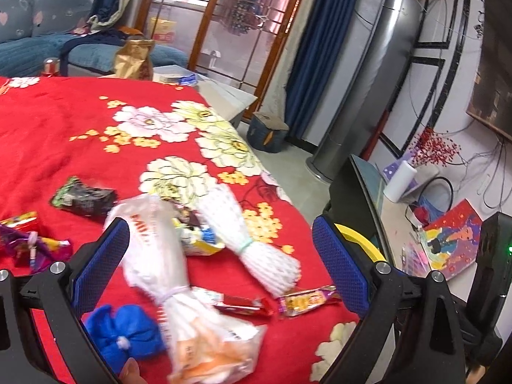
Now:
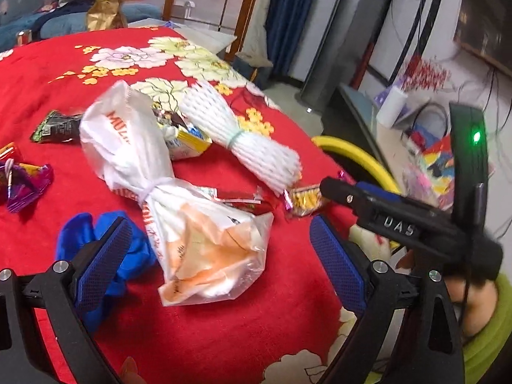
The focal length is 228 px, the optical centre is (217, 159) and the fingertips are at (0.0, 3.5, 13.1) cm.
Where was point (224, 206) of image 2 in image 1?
[228, 317]
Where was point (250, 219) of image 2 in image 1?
[247, 338]
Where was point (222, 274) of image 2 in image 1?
[219, 369]
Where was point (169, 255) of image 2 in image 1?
[179, 351]
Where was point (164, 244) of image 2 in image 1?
[175, 342]
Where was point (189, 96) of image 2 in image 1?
[209, 199]
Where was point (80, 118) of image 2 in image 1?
[102, 199]
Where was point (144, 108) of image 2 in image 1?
[167, 219]
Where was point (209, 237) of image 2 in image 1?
[213, 346]
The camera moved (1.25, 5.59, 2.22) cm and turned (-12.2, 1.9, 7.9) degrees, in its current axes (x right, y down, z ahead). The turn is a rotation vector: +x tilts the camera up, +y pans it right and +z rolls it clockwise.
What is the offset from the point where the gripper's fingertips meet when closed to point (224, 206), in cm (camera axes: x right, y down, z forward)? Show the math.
Same point in image 1: (228, 317)
Lens distortion: too large to triangulate
Depth ≈ 13.6 cm
Right of the camera = (x − centre x) × depth / focal length = (224 − 217) × 13.6 / 228 = 0.4 cm
Down from the camera = (y − centre y) × depth / focal length = (206 − 159) × 13.6 / 228 = 2.8 cm
Offset = (right, down, depth) − fingertips = (0.4, 2.8, 13.6) − (0.0, 3.5, 13.1) = (0.4, -0.7, 0.5) cm
Between the fingers? maybe
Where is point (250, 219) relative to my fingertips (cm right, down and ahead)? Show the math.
Same point in image 1: (247, 338)
Lens distortion: too large to triangulate
Depth ≈ 11.8 cm
Right of the camera = (x − centre x) × depth / focal length = (250 − 217) × 11.8 / 228 = 1.7 cm
Down from the camera = (y − centre y) × depth / focal length = (219 − 159) × 11.8 / 228 = 3.1 cm
Offset = (right, down, depth) − fingertips = (1.7, 3.1, 11.8) − (0.0, 3.5, 13.1) = (1.7, -0.4, -1.3) cm
Between the fingers? yes
